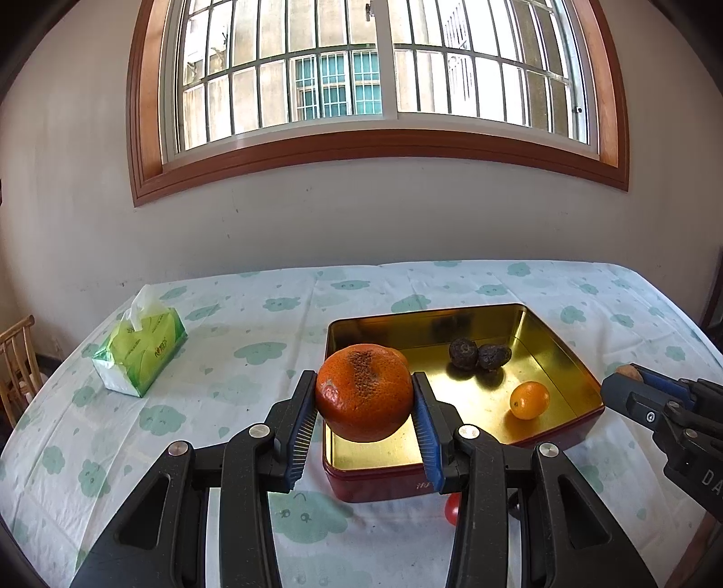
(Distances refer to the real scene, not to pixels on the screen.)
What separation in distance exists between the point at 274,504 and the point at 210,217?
0.699 meters

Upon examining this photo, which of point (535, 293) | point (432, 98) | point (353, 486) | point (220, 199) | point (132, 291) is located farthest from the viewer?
point (132, 291)

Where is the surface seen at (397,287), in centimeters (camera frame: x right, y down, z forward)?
(5.8, -3.2, 47.0)

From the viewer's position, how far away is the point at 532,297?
41.7cm

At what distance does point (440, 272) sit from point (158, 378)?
19.84 inches

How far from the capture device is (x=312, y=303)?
44.1cm

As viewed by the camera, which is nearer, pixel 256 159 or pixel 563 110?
pixel 256 159

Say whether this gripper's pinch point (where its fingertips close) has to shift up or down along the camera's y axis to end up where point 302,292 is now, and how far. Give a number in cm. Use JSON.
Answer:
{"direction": "up", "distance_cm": 6.0}

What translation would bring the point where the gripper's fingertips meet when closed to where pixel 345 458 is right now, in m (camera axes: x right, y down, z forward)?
(-0.015, 0.090, 0.075)

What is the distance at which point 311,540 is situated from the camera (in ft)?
0.460

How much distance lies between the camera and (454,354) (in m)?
0.286

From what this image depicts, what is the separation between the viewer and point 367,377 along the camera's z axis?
104 millimetres

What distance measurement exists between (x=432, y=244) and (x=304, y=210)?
0.324 m

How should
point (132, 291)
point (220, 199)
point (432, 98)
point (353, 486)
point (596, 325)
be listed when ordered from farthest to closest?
point (132, 291)
point (432, 98)
point (220, 199)
point (596, 325)
point (353, 486)

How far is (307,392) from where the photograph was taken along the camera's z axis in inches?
4.07

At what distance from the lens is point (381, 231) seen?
25.82 inches

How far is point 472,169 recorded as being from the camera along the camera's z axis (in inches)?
22.67

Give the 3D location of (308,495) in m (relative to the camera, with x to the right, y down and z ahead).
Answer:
(-0.042, 0.143, 0.174)

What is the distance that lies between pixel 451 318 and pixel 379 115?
60.6 cm

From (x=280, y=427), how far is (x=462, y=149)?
67.0cm

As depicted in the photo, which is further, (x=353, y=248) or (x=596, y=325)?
(x=353, y=248)

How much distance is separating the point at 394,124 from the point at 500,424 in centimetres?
69.7

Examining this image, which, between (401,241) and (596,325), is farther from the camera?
(401,241)

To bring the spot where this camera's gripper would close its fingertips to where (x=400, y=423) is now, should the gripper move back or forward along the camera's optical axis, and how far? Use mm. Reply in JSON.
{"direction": "back", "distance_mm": 28}

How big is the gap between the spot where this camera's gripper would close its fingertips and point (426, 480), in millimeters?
94

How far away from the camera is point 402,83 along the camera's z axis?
0.649 m

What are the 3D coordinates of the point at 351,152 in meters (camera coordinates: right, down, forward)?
(-0.026, -0.350, 0.562)
